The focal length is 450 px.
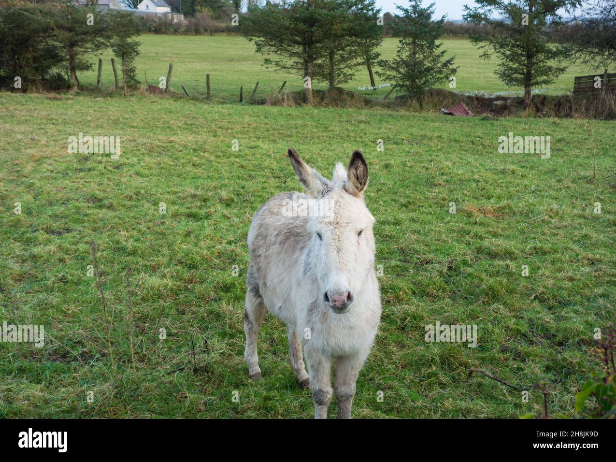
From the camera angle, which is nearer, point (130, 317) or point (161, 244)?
point (130, 317)

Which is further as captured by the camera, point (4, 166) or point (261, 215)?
point (4, 166)

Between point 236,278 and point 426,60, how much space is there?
19.3 m

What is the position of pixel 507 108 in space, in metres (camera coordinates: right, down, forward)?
(10.02, -6.13, 22.35)

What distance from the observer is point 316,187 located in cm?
350

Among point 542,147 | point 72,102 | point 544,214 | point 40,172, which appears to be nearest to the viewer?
point 544,214

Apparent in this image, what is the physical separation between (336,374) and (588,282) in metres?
4.41

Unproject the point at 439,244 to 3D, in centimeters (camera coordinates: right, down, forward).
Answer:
(219, 23, 737)

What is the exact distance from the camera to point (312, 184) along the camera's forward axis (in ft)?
11.5

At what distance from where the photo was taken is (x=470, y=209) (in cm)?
876

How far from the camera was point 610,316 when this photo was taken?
5.41m

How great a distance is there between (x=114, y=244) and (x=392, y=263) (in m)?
4.53

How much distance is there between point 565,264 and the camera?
6.65 m

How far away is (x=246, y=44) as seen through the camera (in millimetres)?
53380

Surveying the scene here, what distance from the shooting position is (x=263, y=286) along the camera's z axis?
14.7 feet

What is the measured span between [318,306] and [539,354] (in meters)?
2.86

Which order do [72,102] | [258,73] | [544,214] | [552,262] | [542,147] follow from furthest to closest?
1. [258,73]
2. [72,102]
3. [542,147]
4. [544,214]
5. [552,262]

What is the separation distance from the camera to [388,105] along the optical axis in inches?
896

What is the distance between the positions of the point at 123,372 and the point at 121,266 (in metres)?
2.53

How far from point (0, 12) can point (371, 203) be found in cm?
2466

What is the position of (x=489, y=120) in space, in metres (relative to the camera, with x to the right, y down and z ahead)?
(7.58, -4.62, 18.62)

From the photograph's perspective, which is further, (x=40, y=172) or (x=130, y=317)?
(x=40, y=172)

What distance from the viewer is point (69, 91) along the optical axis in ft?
76.6
